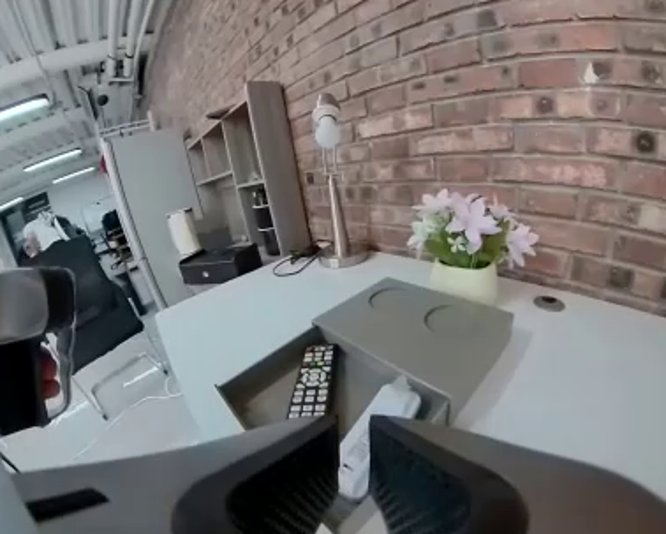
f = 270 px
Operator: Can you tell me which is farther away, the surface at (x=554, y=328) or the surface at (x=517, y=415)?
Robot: the surface at (x=554, y=328)
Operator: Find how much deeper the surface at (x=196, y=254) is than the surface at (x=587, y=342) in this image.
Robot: around 64.8 cm
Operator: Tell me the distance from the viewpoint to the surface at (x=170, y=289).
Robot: around 183.0 cm
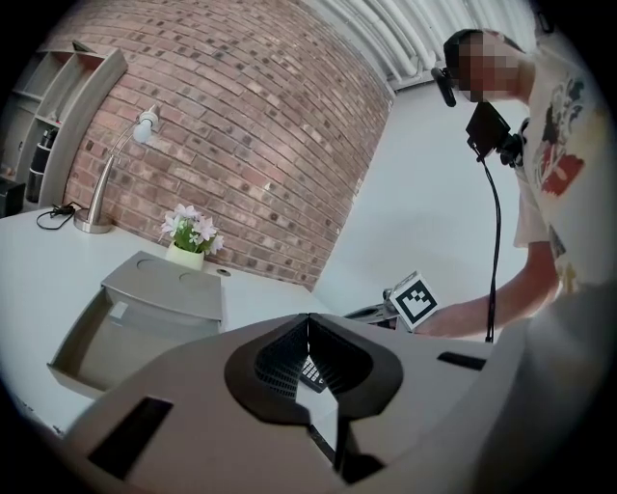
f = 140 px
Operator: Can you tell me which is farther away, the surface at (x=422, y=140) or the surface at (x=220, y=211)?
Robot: the surface at (x=422, y=140)
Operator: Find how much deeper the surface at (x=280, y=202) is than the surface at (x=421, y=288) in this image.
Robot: around 47.0 cm
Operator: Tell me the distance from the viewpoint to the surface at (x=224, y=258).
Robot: around 58.3 cm
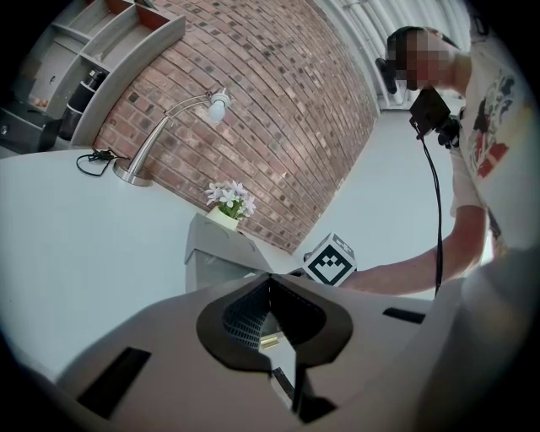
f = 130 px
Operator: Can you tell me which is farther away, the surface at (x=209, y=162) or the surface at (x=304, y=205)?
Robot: the surface at (x=304, y=205)
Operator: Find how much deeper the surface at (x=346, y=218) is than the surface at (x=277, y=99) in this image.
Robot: around 37.4 cm
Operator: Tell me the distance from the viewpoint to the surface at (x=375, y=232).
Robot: around 71.9 cm
